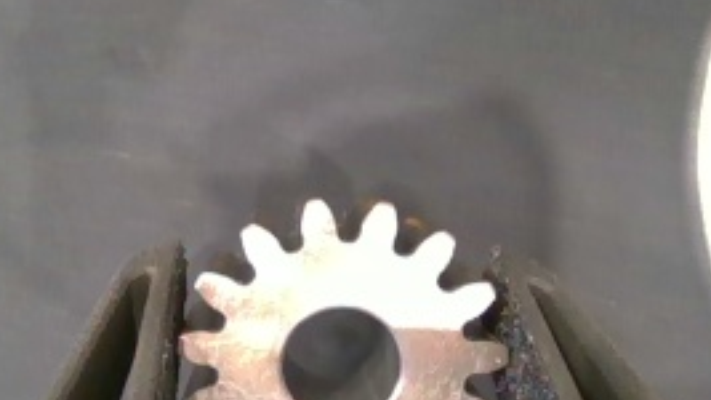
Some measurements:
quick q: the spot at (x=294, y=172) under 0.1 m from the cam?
No
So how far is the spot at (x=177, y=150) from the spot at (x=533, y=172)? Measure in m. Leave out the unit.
0.064
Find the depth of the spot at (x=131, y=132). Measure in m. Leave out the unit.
0.156
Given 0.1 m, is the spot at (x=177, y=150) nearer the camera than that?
No
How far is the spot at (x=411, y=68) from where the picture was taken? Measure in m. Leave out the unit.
0.158
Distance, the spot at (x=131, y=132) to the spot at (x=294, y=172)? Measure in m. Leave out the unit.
0.030
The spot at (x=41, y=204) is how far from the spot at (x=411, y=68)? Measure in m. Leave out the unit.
0.071
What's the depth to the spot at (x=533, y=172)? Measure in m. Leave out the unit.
0.160
